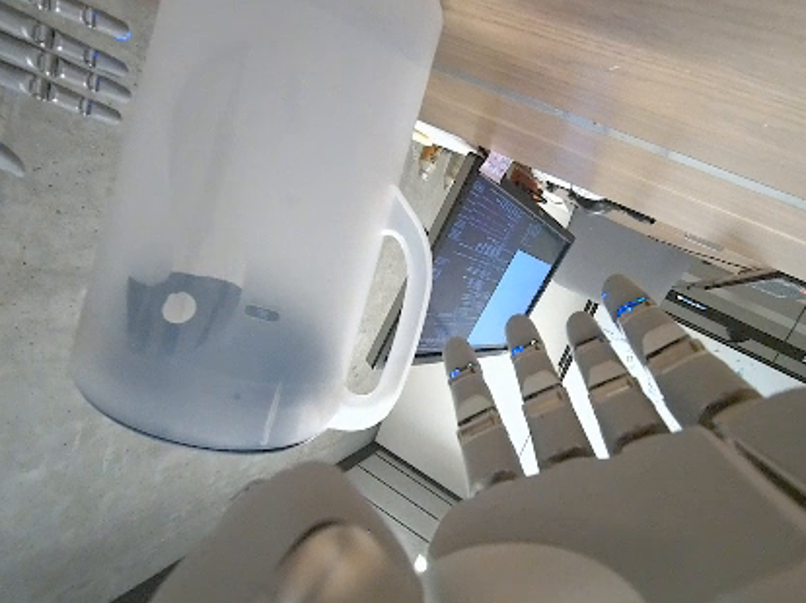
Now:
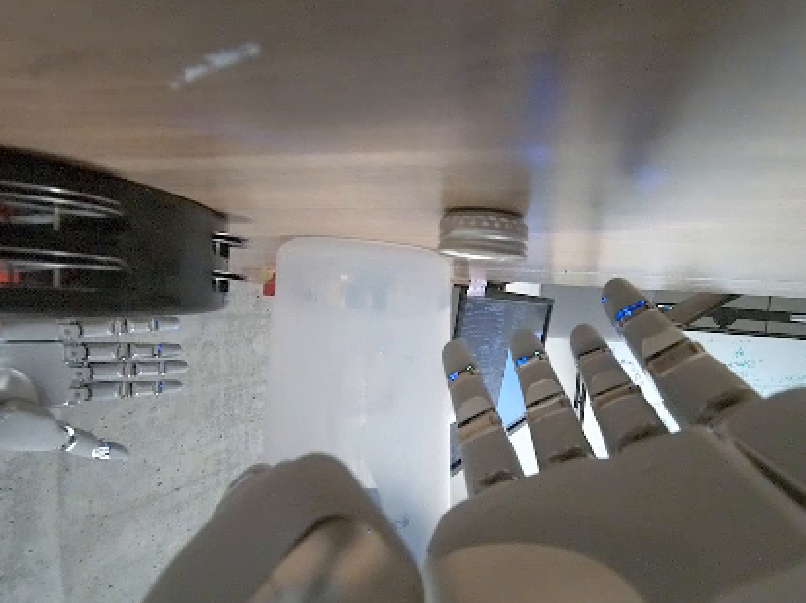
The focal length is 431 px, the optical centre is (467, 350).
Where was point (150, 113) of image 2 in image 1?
out of view
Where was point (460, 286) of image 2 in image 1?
[475, 156]
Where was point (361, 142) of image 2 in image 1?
out of view
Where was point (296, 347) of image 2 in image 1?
[184, 4]
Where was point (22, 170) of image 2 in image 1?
out of view
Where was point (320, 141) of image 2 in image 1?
out of view
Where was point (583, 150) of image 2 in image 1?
out of view
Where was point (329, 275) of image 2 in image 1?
out of view
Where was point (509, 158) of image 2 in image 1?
out of view
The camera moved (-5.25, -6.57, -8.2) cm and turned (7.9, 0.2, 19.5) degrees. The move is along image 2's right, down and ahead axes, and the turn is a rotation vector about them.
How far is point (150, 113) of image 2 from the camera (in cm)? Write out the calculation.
In image 1: out of view, so can't triangulate
Depth by eye ~ 9.8 cm
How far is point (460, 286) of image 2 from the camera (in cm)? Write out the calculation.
In image 1: (475, 156)
Lens distortion: small, but non-square pixels can throw off triangulation
Depth by eye ~ 77.8 cm
